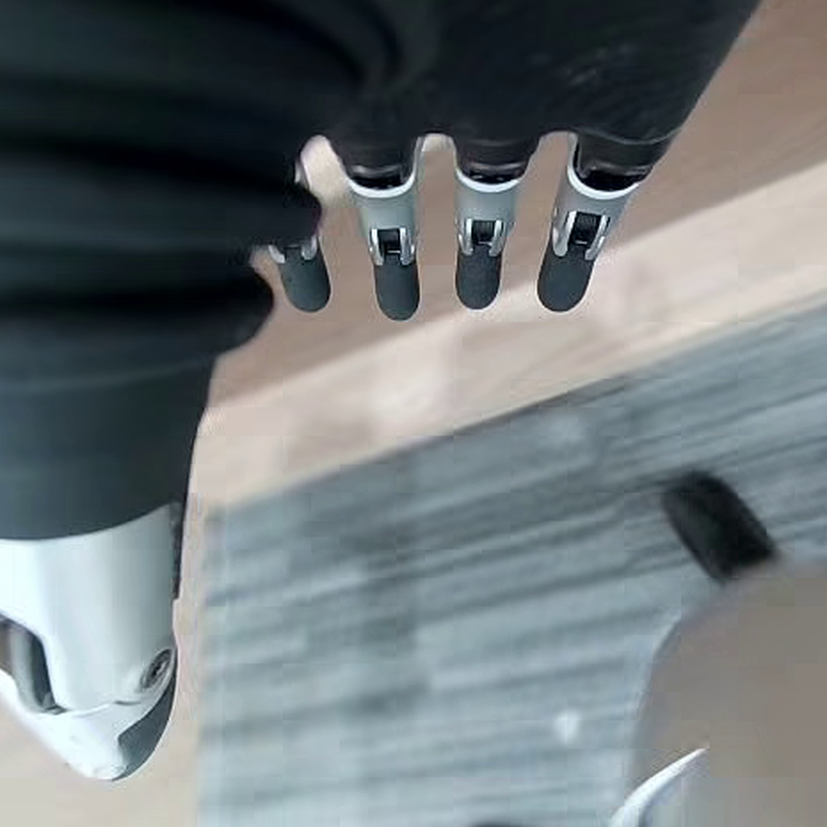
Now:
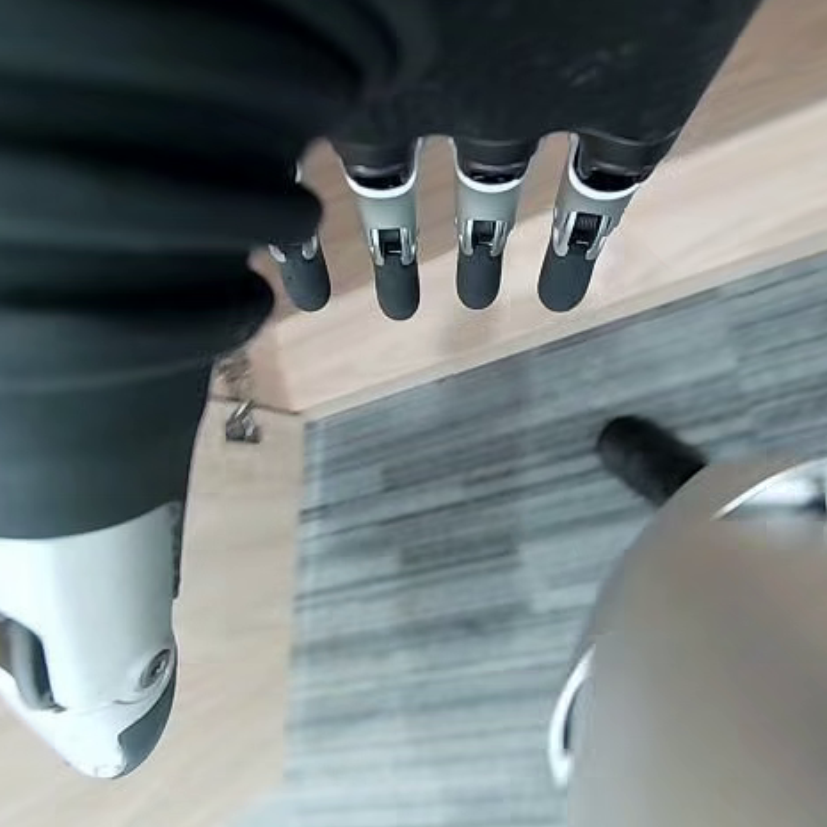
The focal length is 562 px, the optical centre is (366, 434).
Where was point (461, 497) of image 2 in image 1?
[360, 582]
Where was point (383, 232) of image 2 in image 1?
on the gripper
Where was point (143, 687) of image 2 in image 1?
on the gripper
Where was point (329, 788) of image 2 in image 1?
out of view
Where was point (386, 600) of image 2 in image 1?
[294, 680]
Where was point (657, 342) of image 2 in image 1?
[530, 433]
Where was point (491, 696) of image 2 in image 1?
[392, 777]
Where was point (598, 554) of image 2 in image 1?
[485, 636]
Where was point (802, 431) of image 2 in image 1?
[660, 519]
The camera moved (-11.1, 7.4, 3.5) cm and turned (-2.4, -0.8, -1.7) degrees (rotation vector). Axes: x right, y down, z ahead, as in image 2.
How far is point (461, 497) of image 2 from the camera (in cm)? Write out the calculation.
In image 1: (360, 582)
Lens distortion: small
Without the rotation = (360, 582) rotated by (2.4, 0.8, 1.7) degrees = (364, 557)
Disparity in x = 364 - 461 = -97 px
Pixels from centre = 364 - 366 = -2 px
Depth = (focal length · move right - pixels from centre · move ahead) / disparity = (562 · (-11.1) - (-2) · 3.5) / (-97) = (-6238.2 - (-7)) / (-97) = -6231.2 / (-97) = 64.2 cm
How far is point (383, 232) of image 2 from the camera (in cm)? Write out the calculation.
In image 1: it moves with the camera, so can't triangulate
Depth by eye ≈ 14.7 cm
